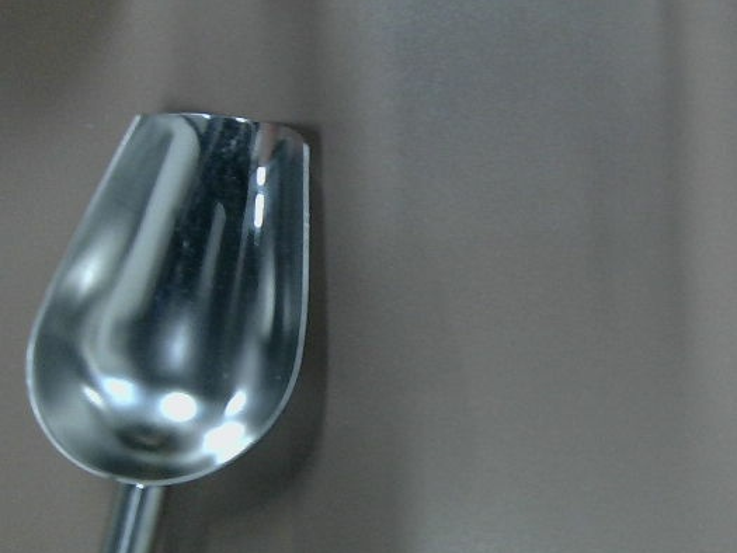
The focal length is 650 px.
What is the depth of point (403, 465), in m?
0.270
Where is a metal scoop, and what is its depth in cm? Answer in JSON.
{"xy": [166, 344], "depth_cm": 23.5}
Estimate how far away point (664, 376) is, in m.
0.267
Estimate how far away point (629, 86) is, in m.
0.268
